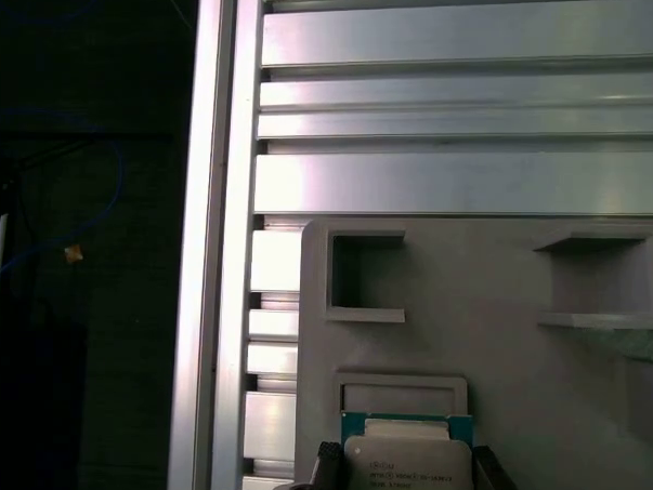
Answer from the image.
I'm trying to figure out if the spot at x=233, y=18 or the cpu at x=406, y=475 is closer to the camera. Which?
The cpu at x=406, y=475
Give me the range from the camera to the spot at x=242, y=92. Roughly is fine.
About 23 cm
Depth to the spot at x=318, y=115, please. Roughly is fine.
About 22 cm
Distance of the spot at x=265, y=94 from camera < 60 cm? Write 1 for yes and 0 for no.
1
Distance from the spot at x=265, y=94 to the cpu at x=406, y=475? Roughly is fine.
About 19 cm
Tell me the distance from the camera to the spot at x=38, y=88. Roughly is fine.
About 115 cm
